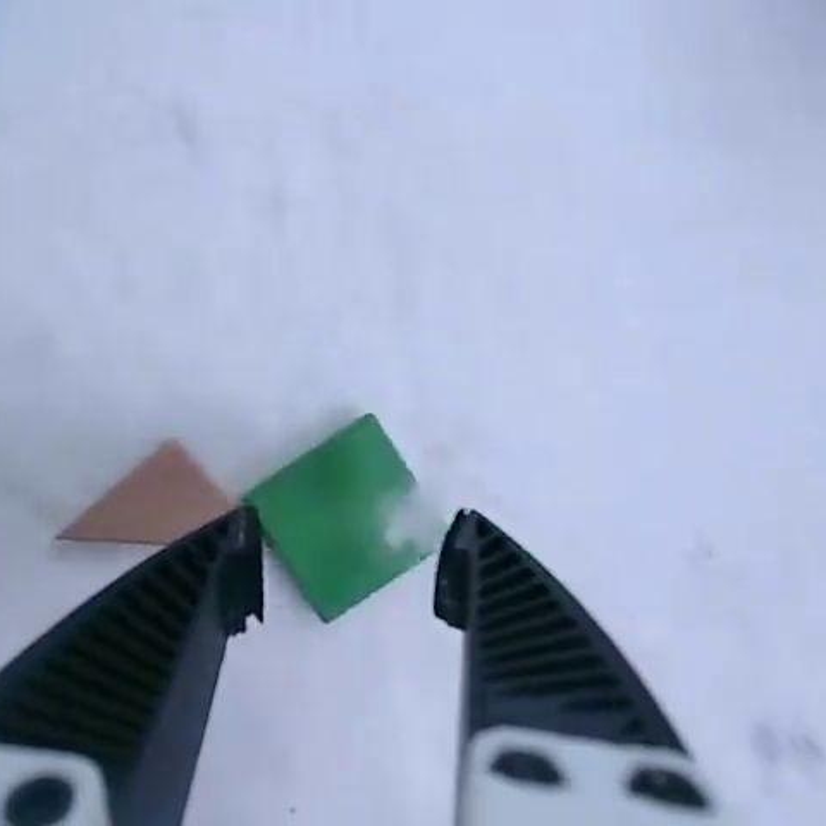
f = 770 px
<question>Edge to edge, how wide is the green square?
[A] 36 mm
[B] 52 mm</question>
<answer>A</answer>
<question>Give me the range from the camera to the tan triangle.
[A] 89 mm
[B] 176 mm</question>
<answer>B</answer>
